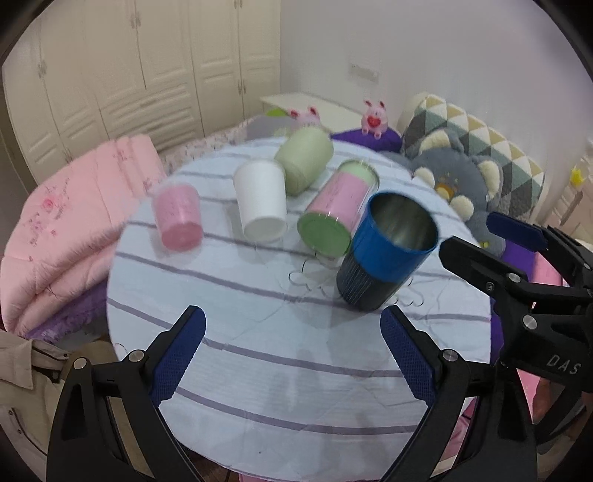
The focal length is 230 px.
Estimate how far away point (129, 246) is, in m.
0.270
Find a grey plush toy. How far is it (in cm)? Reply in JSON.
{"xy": [470, 183], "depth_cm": 59.8}
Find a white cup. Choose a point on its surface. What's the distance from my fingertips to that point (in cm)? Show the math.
Where the fingertips would meet: pixel (291, 304), depth ≈ 13.1 cm
White cup: pixel (258, 181), depth ≈ 26.4 cm
Forward = object depth - fingertip depth = 26.4 - 13.1 = 13.3 cm
Right of the fingertips ≈ -3.9 cm
Down from the fingertips ≈ -11.0 cm
Straight-line distance = √(forward² + right² + down²) = √(13.3² + (-3.9)² + (-11.0)²) = 17.7 cm
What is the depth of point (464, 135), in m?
0.649
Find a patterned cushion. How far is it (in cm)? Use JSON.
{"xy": [460, 122], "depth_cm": 66.2}
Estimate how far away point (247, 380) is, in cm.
17.6
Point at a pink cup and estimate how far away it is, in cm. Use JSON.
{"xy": [176, 203], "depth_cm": 24.7}
